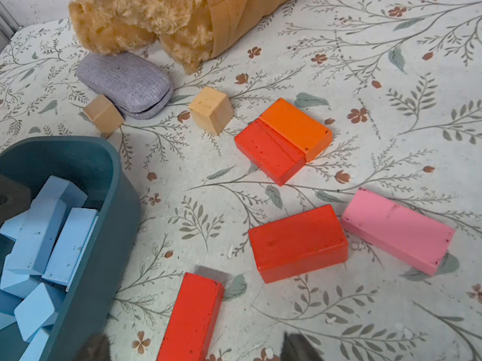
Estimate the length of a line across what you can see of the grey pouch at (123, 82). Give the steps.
Physical span ≈ 5.8 cm
Endpoints: (110, 99), (142, 58)
Apparent span = √((142 − 110)² + (99 − 58)²) = 52 px
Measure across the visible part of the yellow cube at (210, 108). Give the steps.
Physical span ≈ 4.0 cm
Endpoints: (195, 96), (228, 123)
Apparent span = √((228 − 195)² + (123 − 96)²) = 43 px
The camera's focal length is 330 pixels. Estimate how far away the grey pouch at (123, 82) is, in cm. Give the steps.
Depth = focal length × physical span ÷ apparent span = 330 × 5.8 ÷ 52 = 36.8 cm
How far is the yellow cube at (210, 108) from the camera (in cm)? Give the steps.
Depth = focal length × physical span ÷ apparent span = 330 × 4.0 ÷ 43 = 30.7 cm
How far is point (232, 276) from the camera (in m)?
0.252
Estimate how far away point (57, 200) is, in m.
0.312
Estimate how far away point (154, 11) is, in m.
0.311
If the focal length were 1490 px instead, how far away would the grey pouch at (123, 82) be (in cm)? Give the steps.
Depth = focal length × physical span ÷ apparent span = 1490 × 5.8 ÷ 52 = 166.2 cm
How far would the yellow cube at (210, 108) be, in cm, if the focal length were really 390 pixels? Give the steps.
Depth = focal length × physical span ÷ apparent span = 390 × 4.0 ÷ 43 = 36.3 cm
